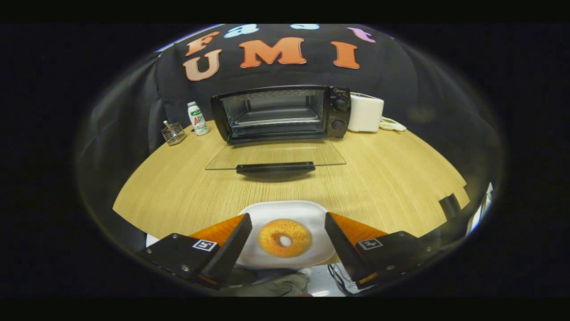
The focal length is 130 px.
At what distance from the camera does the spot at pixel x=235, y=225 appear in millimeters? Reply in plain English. The distance between the lens and the spot at pixel x=235, y=225 is 121 mm.
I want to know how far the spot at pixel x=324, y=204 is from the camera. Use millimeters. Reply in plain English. The distance from the camera to the spot at pixel x=324, y=204 is 200 mm.
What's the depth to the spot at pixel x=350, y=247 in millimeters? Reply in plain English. The camera depth at the spot at pixel x=350, y=247 is 65 mm.
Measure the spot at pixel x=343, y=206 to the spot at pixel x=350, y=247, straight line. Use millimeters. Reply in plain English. The distance from the spot at pixel x=343, y=206 to the spot at pixel x=350, y=247 is 137 mm.
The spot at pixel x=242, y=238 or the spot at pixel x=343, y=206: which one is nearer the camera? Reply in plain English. Between the spot at pixel x=343, y=206 and the spot at pixel x=242, y=238, the nearer to the camera turns out to be the spot at pixel x=242, y=238.
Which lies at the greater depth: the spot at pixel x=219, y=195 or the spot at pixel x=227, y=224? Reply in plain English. As for the spot at pixel x=219, y=195 and the spot at pixel x=227, y=224, the farther away is the spot at pixel x=219, y=195.
